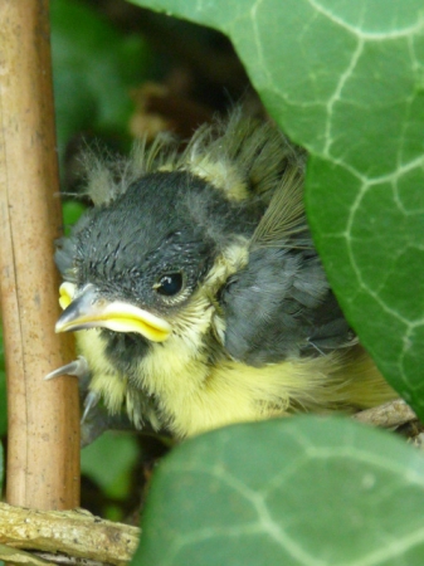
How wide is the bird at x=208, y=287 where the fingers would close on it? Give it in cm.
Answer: 3.6 centimeters, roughly.
